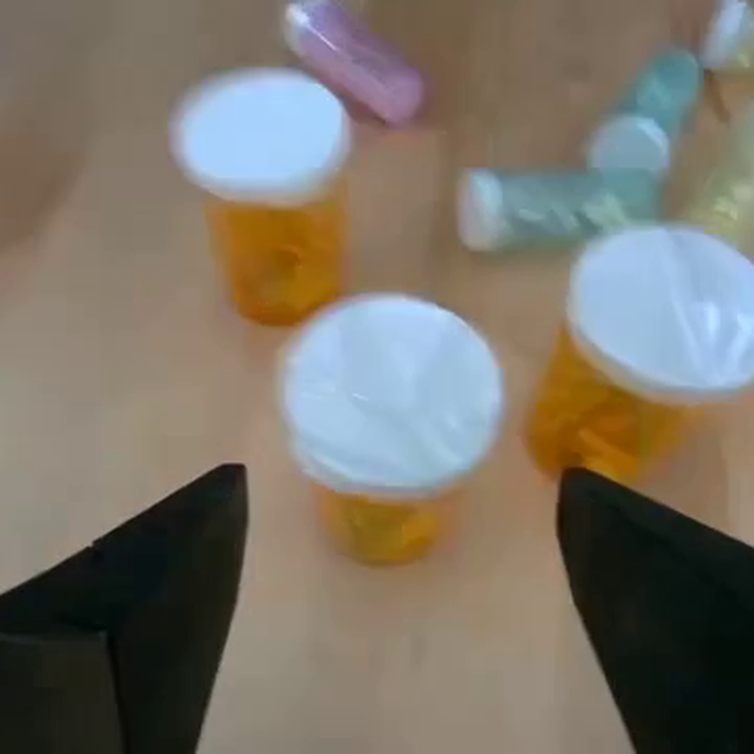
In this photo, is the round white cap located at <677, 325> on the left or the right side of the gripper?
right

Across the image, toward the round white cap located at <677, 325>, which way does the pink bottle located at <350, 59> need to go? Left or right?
right

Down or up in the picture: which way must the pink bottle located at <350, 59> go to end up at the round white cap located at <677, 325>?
down

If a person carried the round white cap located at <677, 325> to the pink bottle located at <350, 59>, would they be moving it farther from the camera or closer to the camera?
farther

